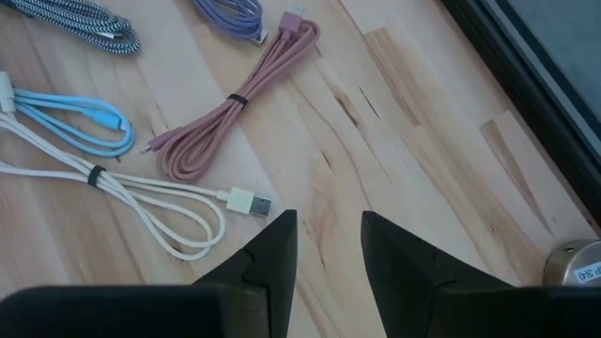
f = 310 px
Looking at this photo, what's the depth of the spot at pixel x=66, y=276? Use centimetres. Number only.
18.0
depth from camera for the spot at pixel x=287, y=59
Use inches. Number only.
9.2
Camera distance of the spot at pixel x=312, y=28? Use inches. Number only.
9.5
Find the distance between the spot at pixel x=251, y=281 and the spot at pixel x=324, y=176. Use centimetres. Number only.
16.8
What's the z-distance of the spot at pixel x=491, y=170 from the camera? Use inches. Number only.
10.0
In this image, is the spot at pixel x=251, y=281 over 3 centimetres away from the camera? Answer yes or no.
Yes
